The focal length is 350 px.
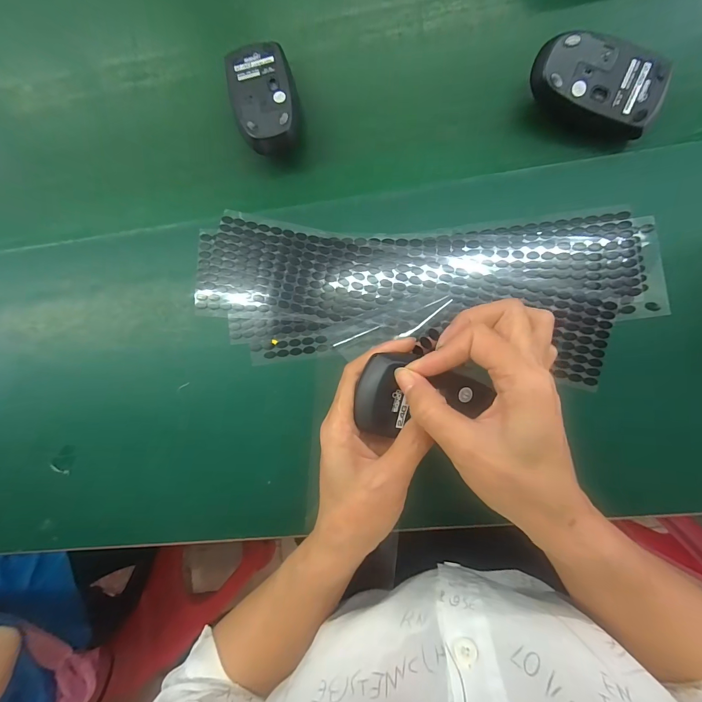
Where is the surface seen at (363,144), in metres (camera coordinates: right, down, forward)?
(0.012, -0.190, 0.325)

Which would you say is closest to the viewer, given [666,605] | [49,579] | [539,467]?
[539,467]

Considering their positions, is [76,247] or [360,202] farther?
[76,247]

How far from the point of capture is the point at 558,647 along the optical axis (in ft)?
0.62

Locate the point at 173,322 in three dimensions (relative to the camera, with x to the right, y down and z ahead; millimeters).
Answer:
(-167, -27, 330)

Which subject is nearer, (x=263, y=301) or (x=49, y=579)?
(x=263, y=301)

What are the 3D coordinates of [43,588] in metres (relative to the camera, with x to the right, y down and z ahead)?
(-0.412, 0.318, 0.472)

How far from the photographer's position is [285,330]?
0.32 meters

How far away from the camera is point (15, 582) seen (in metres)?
0.47

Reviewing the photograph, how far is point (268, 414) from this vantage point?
0.33 meters

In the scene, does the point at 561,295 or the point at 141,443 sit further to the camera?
the point at 141,443

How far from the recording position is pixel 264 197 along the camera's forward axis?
1.093 feet

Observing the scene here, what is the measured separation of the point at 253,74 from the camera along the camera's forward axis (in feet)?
0.99

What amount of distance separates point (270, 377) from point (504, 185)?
0.26 meters

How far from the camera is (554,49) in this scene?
267 mm

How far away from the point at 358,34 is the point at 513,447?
1.265 ft

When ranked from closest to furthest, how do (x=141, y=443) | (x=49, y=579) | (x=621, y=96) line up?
1. (x=621, y=96)
2. (x=141, y=443)
3. (x=49, y=579)

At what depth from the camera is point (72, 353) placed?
0.34 metres

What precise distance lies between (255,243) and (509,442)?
266mm

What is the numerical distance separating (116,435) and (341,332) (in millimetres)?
241

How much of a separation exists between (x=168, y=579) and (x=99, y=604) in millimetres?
165

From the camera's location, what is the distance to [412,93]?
1.057ft

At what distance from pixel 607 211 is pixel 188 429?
16.22 inches
